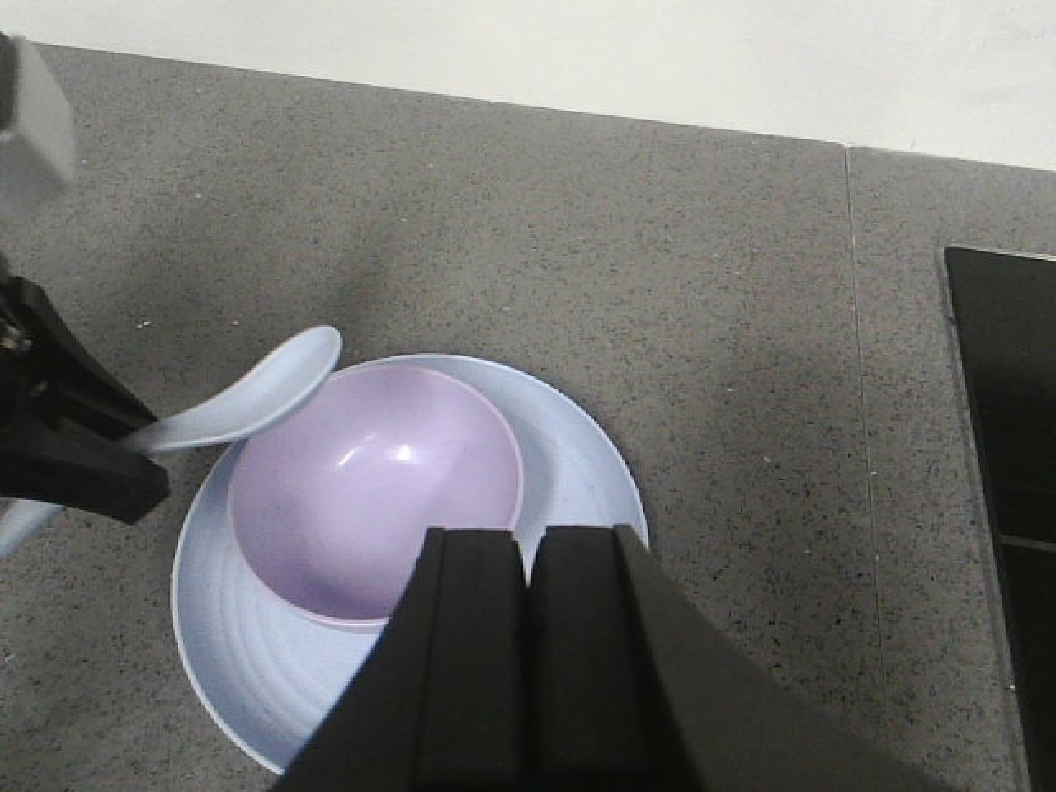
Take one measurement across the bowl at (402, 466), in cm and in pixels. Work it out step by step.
Actual size ~ 12.9 cm
Opposite edges: (258, 575), (489, 402)
Size in the image = sqrt((489 - 258)**2 + (575 - 402)**2) = 289 px
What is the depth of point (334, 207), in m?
0.570
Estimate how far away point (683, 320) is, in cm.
51.0
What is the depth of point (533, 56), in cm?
61.6
